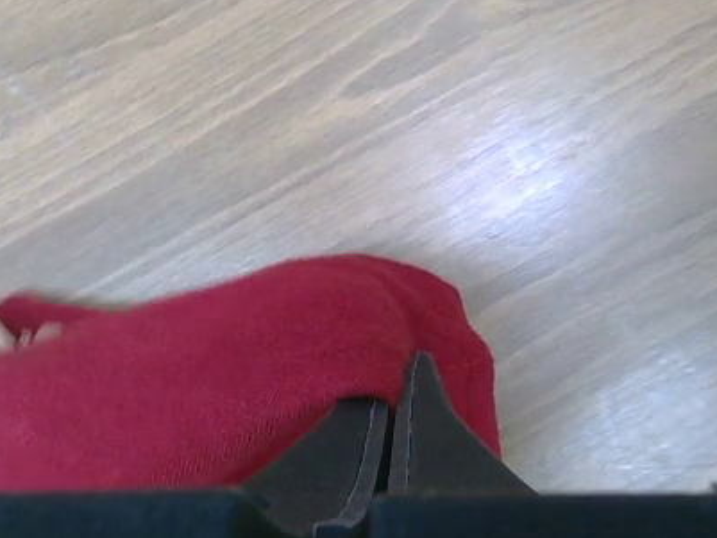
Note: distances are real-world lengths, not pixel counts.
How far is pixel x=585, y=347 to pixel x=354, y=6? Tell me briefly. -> Around 5.0 inches.
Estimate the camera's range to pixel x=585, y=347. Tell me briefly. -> About 8.2 inches from the camera.
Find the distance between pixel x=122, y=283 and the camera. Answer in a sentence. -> Its depth is about 8.9 inches.
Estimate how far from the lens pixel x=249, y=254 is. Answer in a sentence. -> I'd say 8.7 inches.
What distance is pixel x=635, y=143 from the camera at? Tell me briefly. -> Depth: 8.1 inches.
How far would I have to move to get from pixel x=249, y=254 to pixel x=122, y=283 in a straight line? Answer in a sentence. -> It's about 1.6 inches.
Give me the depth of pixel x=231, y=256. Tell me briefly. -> Estimated at 8.7 inches.
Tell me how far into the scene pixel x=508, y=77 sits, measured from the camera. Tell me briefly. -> 8.3 inches from the camera.
